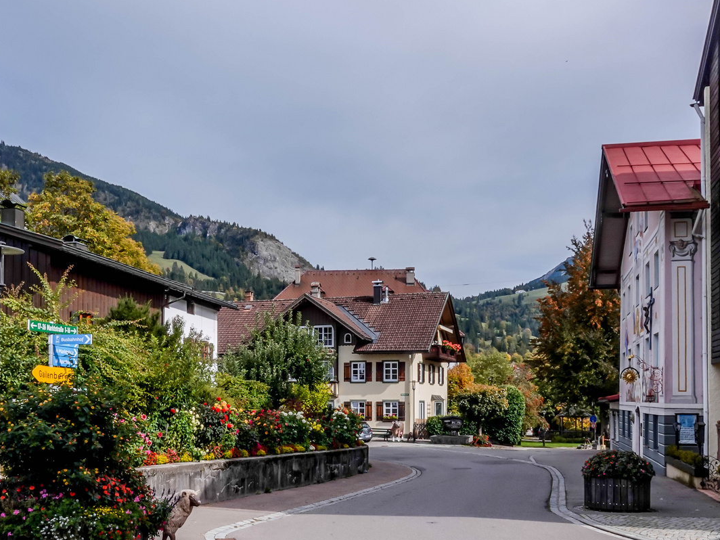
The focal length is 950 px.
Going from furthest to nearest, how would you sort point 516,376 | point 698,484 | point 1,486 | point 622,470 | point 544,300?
point 516,376
point 544,300
point 698,484
point 622,470
point 1,486

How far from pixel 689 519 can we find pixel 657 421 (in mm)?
12505

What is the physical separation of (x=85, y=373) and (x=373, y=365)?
139 feet

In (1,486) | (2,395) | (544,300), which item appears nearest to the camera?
(1,486)

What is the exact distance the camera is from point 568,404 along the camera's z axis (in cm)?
5535

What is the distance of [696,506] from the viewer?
18718 millimetres

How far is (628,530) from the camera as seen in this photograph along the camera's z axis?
15.0 meters

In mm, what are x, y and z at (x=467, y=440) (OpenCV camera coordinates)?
(6022, 9543, 54093)

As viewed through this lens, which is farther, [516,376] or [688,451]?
[516,376]

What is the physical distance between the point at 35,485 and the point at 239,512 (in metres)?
7.18

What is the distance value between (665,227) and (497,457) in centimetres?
1606

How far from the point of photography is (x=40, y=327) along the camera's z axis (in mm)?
13316

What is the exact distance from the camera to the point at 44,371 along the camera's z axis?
12.8m

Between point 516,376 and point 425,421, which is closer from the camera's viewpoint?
point 425,421

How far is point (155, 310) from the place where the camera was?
3273 cm

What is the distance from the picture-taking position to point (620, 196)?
2741 centimetres

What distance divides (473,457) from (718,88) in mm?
20297

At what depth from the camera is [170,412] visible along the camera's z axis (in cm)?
1892

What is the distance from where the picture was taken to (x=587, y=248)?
171 feet

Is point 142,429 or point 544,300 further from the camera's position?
point 544,300

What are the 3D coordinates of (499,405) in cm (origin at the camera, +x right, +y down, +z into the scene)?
(780, 756, 5412)

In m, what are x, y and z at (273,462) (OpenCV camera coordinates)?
(-1.95, 4.34, 21.47)

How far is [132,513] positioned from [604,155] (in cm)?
2429
